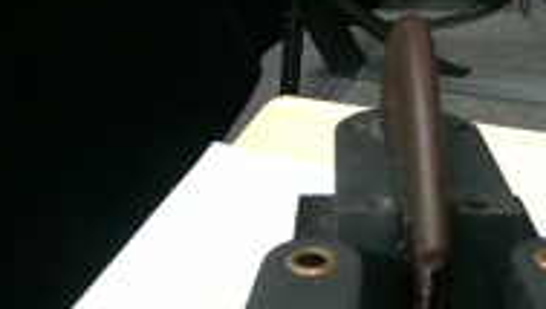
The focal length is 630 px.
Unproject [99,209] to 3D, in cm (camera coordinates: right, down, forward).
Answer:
(-37.7, 12.0, 145.3)

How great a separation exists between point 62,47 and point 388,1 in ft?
2.960

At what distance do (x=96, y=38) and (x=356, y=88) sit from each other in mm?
695

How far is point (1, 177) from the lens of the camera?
1.286 metres

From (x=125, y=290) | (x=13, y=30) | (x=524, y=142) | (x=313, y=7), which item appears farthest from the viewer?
(x=313, y=7)

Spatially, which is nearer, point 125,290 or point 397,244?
point 397,244

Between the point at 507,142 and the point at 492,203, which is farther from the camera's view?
the point at 507,142

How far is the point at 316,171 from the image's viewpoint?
586 mm

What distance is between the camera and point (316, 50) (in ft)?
5.994

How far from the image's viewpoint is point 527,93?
1384 mm

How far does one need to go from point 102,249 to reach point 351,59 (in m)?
0.804

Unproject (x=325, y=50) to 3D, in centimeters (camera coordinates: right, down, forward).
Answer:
(14.6, -28.6, 171.1)

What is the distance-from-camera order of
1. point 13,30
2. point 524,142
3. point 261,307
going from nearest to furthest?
point 261,307 → point 524,142 → point 13,30

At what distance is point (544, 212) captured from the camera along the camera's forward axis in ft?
1.487

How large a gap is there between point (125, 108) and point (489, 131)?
106.8 cm

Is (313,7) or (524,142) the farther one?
(313,7)

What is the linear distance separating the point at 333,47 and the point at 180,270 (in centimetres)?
120.2

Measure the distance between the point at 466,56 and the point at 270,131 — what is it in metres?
1.041

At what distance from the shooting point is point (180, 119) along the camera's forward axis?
158.4 cm

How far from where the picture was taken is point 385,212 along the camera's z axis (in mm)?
80

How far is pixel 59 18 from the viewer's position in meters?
1.319

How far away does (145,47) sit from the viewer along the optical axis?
1479mm

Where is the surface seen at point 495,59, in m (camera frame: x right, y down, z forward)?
(0.559, -0.239, 1.514)
